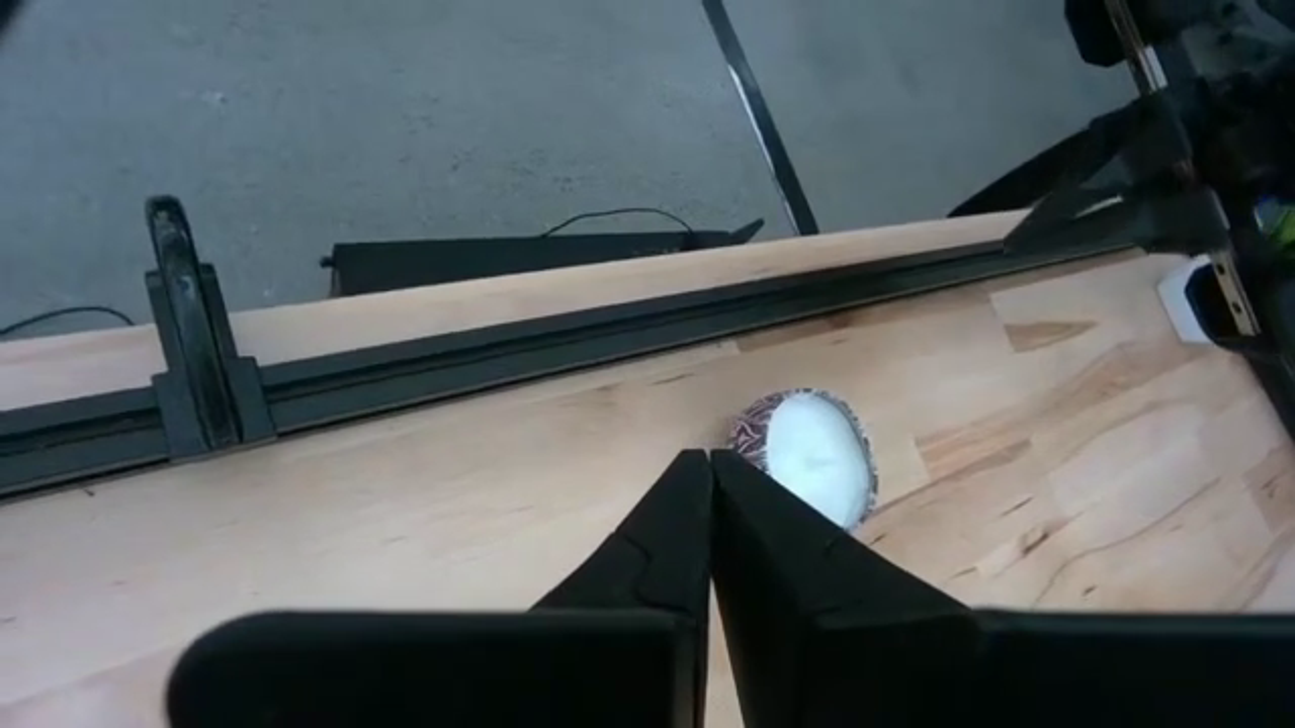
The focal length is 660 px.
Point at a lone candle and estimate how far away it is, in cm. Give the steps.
Position in the image: (812, 449)
Endpoints: (755, 403), (877, 489)
Apparent span = sqrt((877 - 755)^2 + (489 - 403)^2) = 149 px
Actual span: about 6.2 cm
Depth = focal length * actual span / apparent span = 660 * 6.2 / 149 = 27.5 cm
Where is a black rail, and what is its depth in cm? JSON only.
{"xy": [506, 346], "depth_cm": 24.1}
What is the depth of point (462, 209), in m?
1.240
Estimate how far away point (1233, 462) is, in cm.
47.6
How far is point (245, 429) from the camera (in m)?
0.185
